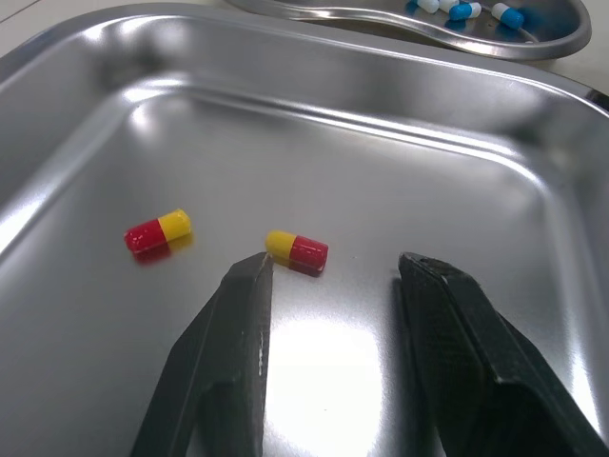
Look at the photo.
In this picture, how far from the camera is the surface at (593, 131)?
0.12 m
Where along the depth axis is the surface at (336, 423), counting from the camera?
0.09 m
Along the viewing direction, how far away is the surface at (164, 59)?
0.15 m
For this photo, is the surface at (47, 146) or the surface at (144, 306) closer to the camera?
the surface at (144, 306)
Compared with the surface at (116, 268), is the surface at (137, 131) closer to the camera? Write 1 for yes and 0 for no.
0
